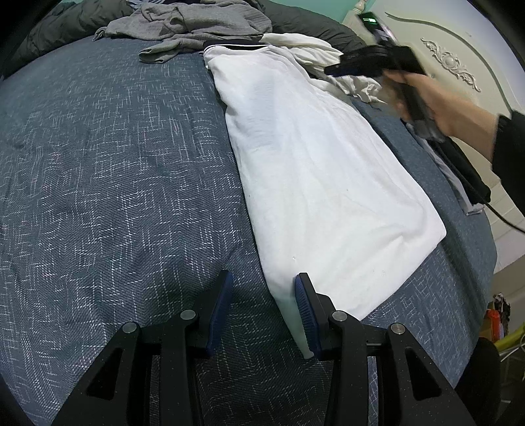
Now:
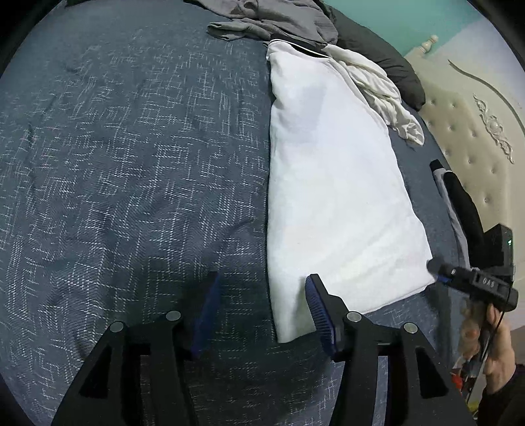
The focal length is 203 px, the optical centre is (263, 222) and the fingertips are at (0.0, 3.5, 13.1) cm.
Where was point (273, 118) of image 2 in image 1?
[229, 127]
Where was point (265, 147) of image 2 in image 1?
[231, 160]
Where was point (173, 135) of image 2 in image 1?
[132, 181]
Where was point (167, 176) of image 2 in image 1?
[140, 226]
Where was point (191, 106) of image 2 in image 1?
[142, 144]
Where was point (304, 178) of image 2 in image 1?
[279, 182]
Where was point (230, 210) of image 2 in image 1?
[214, 242]
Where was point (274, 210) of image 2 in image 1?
[259, 227]
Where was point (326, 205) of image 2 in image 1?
[312, 203]
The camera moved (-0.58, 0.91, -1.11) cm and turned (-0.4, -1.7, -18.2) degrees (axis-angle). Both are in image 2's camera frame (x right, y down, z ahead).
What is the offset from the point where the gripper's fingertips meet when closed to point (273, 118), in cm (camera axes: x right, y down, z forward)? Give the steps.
Match in image 1: (229, 127)
Lens distortion: small
Without the rotation = (229, 127) rotated by (0.4, 1.7, 18.2) degrees = (267, 121)
Parallax in x = 267 − 273 = -6 px, too small to triangulate
Depth by eye ≈ 16.7 cm
Right of the camera ≈ 0.9 cm
Down from the camera ≈ -9.5 cm
From the fingertips = (right, down, depth) − fingertips = (0.9, -9.5, 16.7) − (0.0, 3.5, 13.1) = (0.9, -13.0, 3.6) cm
If I closed now, would that point be between the fingertips? no
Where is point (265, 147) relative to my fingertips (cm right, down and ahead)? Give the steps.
Match in image 1: (231, 160)
Lens distortion: small
Without the rotation = (231, 160) rotated by (0.4, 1.7, 18.2) degrees = (258, 153)
Parallax in x = 258 − 265 = -7 px, too small to triangulate
Depth by eye ≈ 15.9 cm
Right of the camera ≈ 0.2 cm
Down from the camera ≈ -6.1 cm
From the fingertips = (right, down, depth) − fingertips = (0.2, -6.1, 15.9) − (0.0, 3.5, 13.1) = (0.2, -9.6, 2.8) cm
If I closed now, would that point be between the fingertips? no
